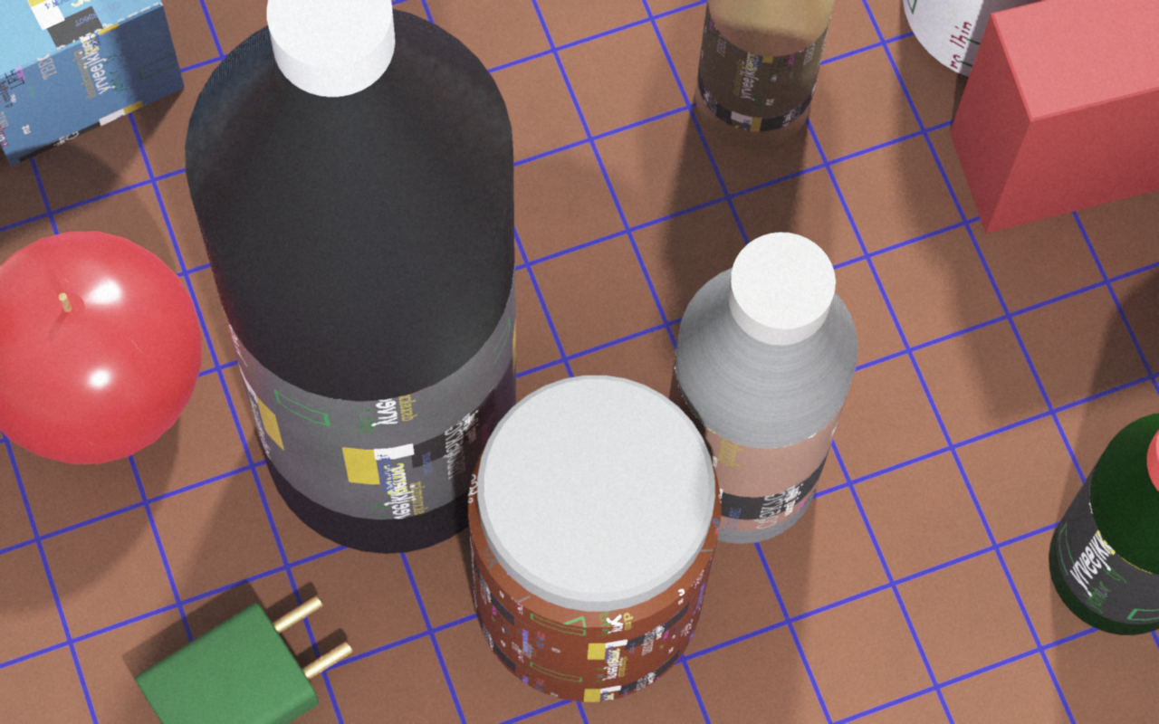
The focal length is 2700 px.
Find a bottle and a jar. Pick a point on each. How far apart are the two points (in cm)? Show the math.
Bottle: at (766, 380), depth: about 80.2 cm
Jar: at (592, 537), depth: about 80.2 cm
Gap across the image: about 6.9 cm
Depth gap = 80.2 - 80.2 = 0.0 cm
Straight-line distance = sqrt(gap across the image^2 + depth gap^2) = sqrt(6.9^2 + 0.0^2) = 6.9 cm
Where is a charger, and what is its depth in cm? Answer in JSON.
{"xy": [237, 673], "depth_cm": 89.1}
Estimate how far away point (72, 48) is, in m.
0.922
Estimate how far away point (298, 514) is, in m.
0.925
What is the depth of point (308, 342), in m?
0.741
